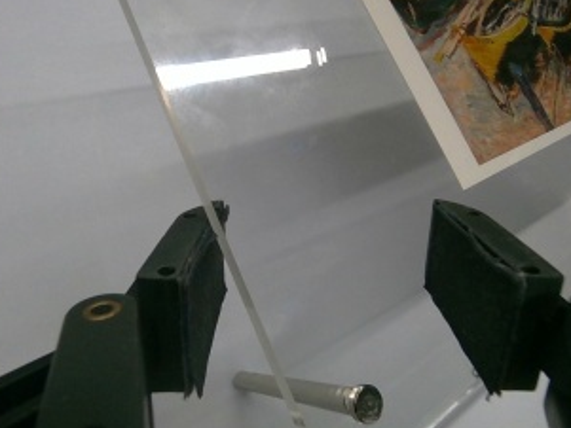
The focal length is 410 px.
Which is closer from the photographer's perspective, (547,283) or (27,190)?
(547,283)

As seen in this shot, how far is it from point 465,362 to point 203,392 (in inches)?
4.17

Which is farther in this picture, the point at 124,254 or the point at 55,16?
the point at 55,16

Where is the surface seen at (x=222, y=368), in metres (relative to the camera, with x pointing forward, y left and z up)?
(0.145, 0.022, -0.055)

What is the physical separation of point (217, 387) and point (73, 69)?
19.0 centimetres

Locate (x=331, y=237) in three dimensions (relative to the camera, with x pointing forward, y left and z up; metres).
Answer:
(0.188, -0.021, -0.011)

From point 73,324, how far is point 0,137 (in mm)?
164

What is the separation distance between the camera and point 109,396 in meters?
0.05

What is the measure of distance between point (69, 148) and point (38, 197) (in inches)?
1.25

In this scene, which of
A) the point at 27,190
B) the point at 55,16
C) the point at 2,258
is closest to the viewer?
the point at 2,258

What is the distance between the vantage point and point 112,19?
0.878 feet

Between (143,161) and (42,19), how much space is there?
0.444ft

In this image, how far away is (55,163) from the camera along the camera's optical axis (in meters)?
0.18

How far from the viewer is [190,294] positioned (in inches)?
2.85

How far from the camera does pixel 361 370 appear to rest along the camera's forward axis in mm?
153

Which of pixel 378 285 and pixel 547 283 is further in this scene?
pixel 378 285

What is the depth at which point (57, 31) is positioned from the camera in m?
0.24

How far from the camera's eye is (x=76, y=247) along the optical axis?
0.16 meters

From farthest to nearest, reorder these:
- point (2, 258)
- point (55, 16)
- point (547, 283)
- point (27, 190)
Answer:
1. point (55, 16)
2. point (27, 190)
3. point (2, 258)
4. point (547, 283)

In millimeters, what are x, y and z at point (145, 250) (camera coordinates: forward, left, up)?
(167, 57, -15)

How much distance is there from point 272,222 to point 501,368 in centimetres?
12.3

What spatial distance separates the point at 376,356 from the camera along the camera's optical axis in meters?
0.16

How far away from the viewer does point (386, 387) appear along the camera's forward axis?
0.15 metres
